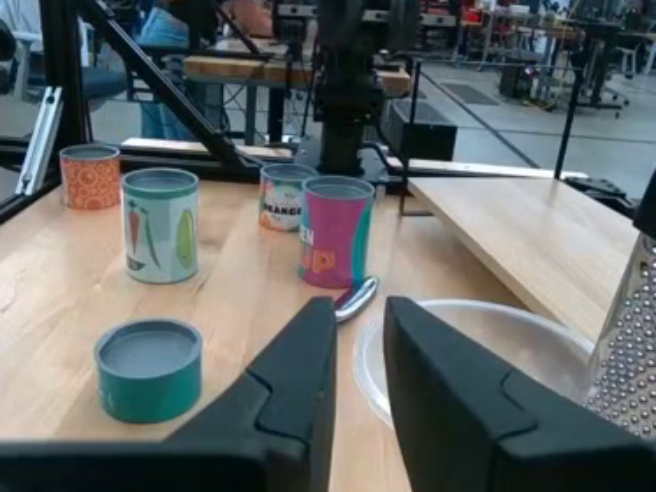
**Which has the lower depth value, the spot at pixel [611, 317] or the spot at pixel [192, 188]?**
spot at pixel [611, 317]

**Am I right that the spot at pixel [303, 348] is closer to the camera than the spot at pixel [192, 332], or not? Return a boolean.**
True

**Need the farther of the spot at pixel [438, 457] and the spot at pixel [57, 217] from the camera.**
spot at pixel [57, 217]

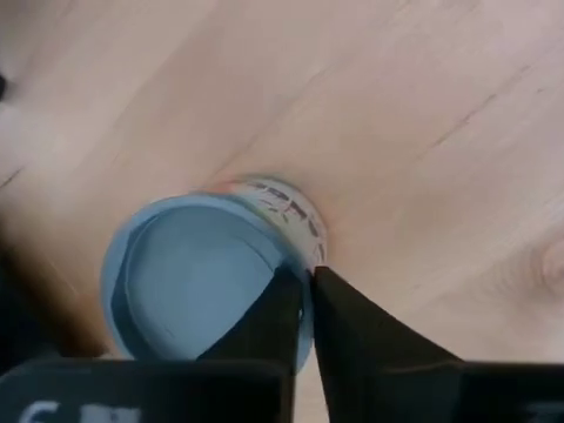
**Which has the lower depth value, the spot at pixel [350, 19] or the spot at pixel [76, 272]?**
spot at pixel [350, 19]

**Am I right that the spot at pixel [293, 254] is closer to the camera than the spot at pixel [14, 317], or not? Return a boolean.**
True

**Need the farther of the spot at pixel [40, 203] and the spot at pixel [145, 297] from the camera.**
spot at pixel [40, 203]

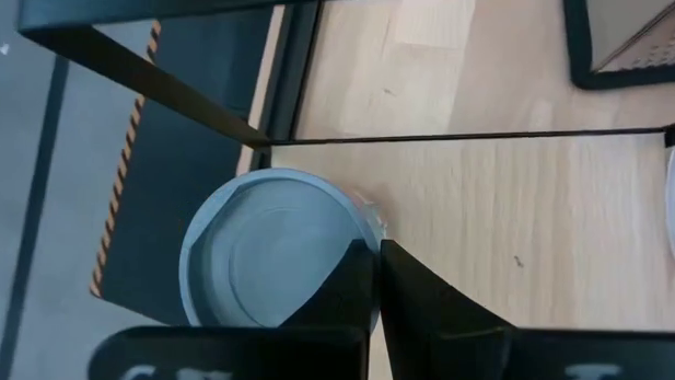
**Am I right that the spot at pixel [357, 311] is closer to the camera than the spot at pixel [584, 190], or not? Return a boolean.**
True

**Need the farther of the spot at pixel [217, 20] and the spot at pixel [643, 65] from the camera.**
spot at pixel [217, 20]

